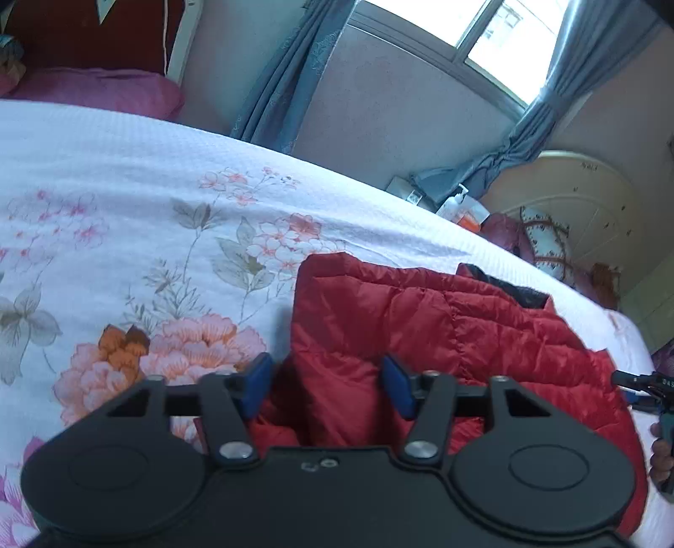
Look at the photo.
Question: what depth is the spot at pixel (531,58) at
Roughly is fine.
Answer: 84cm from the camera.

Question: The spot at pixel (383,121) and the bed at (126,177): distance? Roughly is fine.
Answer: It comes to 112cm.

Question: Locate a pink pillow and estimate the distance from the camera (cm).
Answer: (97,90), 71cm

